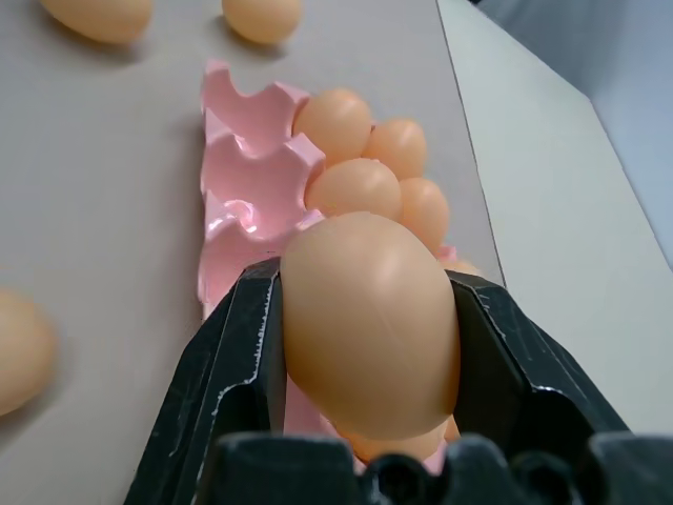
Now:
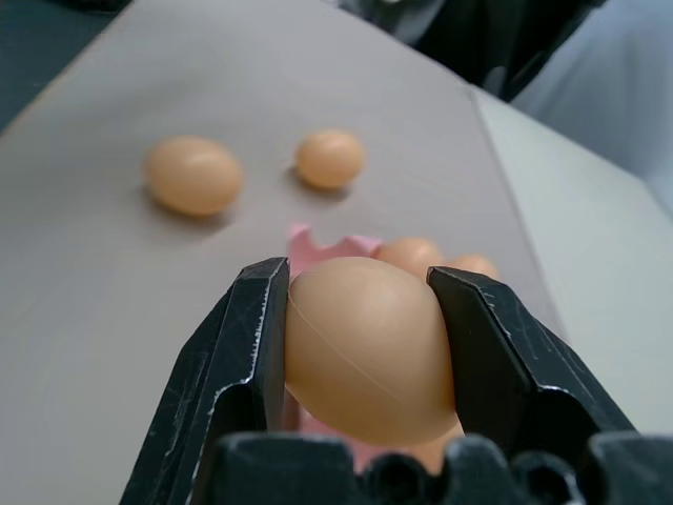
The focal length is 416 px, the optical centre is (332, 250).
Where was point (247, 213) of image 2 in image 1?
[164, 52]
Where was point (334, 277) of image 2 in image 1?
moved
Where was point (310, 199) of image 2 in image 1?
[239, 52]
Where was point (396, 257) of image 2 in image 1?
[323, 108]
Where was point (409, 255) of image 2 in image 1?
[337, 105]
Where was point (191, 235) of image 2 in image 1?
[96, 63]
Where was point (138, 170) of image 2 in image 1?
out of view
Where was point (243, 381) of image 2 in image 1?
on the gripper
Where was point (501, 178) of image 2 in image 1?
[450, 70]
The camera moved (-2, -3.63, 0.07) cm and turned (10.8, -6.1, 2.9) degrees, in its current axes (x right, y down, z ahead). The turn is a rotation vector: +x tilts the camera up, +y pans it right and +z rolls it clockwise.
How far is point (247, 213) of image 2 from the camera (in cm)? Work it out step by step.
Match in image 1: (164, 52)
Lens distortion: small
With the camera's turn undone = (164, 52) rotated by (-10.8, 6.1, -2.9) degrees = (216, 153)
Shift in y = 153 - 213 = -60 px
Pixels from centre = 153 - 250 = -97 px
Depth = (focal length * move down - pixels from centre * move ahead) / shift = (416 * (-3.63) - (-97) * 0.07) / (-60) = (-1510.08 - (-6.79)) / (-60) = -1503.29 / (-60) = 25.1 cm
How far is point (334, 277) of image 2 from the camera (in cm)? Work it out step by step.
Match in image 1: it moved, so can't triangulate
Depth ≈ 8.9 cm
